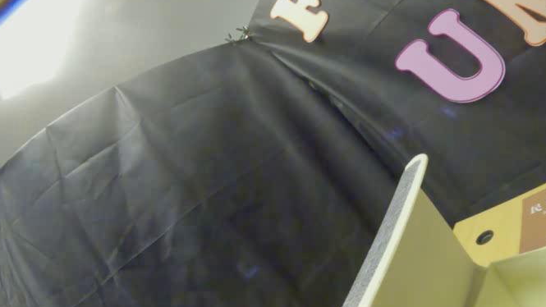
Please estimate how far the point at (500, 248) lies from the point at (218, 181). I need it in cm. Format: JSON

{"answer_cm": 83.1}

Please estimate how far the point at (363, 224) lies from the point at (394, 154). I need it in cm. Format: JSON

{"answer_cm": 38.1}

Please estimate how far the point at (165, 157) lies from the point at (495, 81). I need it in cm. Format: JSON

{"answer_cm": 110.7}

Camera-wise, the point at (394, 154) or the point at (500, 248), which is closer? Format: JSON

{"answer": "point at (500, 248)"}

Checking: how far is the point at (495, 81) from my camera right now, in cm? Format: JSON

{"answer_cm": 63.7}

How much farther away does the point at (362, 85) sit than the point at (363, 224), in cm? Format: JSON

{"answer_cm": 22.8}

